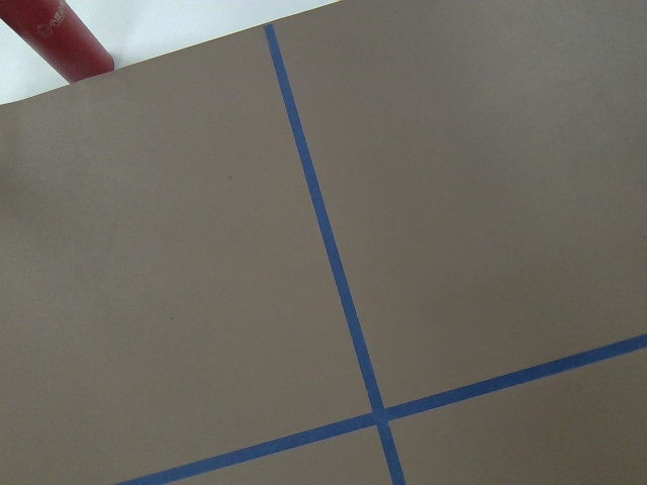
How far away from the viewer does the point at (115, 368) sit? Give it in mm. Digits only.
420
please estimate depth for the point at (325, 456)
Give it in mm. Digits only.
385
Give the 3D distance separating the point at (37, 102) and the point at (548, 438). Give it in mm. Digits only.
584
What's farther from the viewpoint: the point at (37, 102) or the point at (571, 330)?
point at (37, 102)
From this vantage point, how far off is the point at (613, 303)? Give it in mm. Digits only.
390
